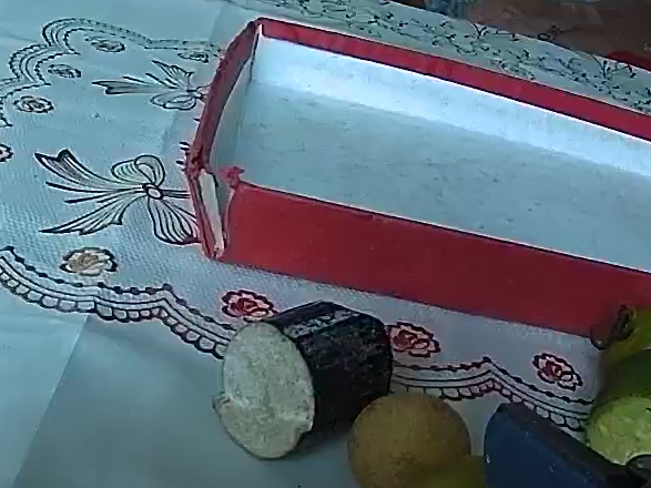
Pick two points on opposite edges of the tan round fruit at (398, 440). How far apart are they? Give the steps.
Actual size ≈ 2.9 cm
Opposite edges: (351, 469), (453, 408)
Size in the image = √((453 − 351)² + (469 − 408)²) = 119 px
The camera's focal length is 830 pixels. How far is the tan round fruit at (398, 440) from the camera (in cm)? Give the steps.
Depth = focal length × actual size ÷ size in the image = 830 × 2.9 ÷ 119 = 20.2 cm
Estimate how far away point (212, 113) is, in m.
0.312
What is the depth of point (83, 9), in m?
0.502
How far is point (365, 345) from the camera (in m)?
0.204
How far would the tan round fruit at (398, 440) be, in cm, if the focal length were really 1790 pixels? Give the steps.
Depth = focal length × actual size ÷ size in the image = 1790 × 2.9 ÷ 119 = 43.6 cm
